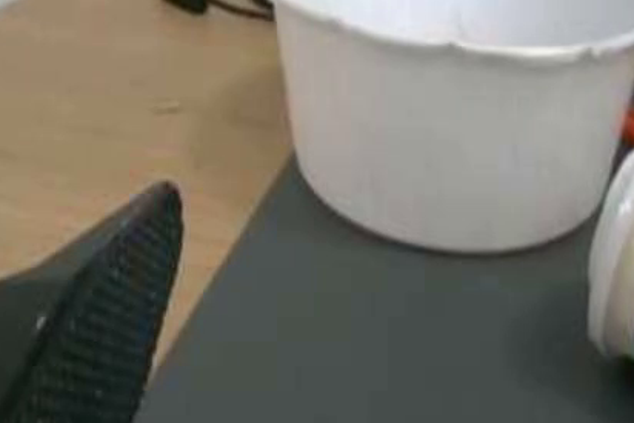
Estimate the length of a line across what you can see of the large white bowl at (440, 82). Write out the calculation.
Physical span: about 17.6 cm
Edge pixels: (282, 57), (624, 111)
Span in pixels = sqrt((624 - 282)^2 + (111 - 57)^2) = 346 px
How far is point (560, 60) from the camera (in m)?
0.33
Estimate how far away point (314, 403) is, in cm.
29.1
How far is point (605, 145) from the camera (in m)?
0.40
